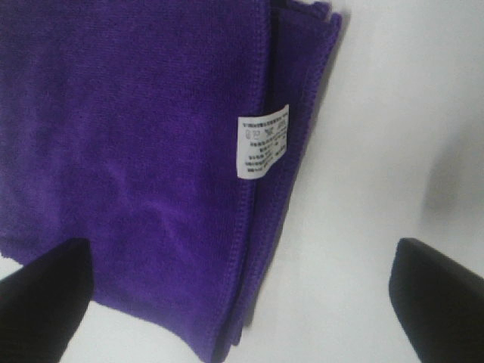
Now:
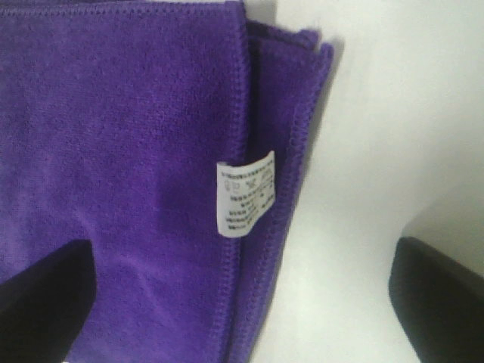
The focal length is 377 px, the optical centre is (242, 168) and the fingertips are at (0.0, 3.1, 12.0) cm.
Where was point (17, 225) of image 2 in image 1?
[50, 177]
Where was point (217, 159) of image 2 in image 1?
[238, 114]
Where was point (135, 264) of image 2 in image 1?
[160, 208]
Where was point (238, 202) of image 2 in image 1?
[257, 147]
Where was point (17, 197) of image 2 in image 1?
[51, 151]
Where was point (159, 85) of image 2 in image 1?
[189, 49]
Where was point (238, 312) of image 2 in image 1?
[251, 248]
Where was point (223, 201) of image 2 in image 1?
[243, 148]
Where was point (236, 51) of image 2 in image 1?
[259, 19]
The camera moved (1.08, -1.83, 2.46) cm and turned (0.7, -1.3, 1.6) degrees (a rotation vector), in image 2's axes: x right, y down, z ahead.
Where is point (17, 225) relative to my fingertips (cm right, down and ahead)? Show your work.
Same point in image 1: (50, 177)
Lens distortion: small
With the camera's turn undone = (50, 177) rotated by (-0.7, 1.3, -1.6) degrees = (61, 187)
Disparity in x = 61 − 17 = 44 px
Pixels from centre = 61 − 242 = -181 px
Depth = (focal length × move right − pixels from centre × move ahead) / disparity = (377 × 1.08 − (-181) × 2.46) / 44 = (407.16 − (-445.26)) / 44 = 852.42 / 44 = 19.4 cm
Right of the camera ≈ -11.4 cm
Down from the camera ≈ 2.9 cm
From the fingertips = (right, down, depth) − fingertips = (-11.4, 2.9, 19.4) − (0.0, 3.1, 12.0) = (-11.4, -0.2, 7.4) cm
Between the fingers? no
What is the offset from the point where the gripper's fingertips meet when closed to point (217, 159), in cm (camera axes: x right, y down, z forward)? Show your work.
Same point in image 1: (238, 114)
Lens distortion: small
With the camera's turn undone = (238, 114) rotated by (-0.7, 1.3, -1.6) degrees = (245, 119)
Disparity in y = 119 − 159 = -40 px
Pixels from centre = 119 − 168 = -49 px
Depth = (focal length × move down − pixels from centre × move ahead) / disparity = (377 × (-1.83) − (-49) × 2.46) / (-40) = (-689.91 − (-120.54)) / (-40) = -569.37 / (-40) = 14.2 cm
Right of the camera = (x − centre x) × depth / focal length = (217 − 242) × 14.2 / 377 = -0.9 cm
Down from the camera = (y − centre y) × depth / focal length = (159 − 168) × 14.2 / 377 = -0.3 cm
From the fingertips = (right, down, depth) − fingertips = (-0.9, -0.3, 14.2) − (0.0, 3.1, 12.0) = (-0.9, -3.4, 2.2) cm
Between the fingers? no
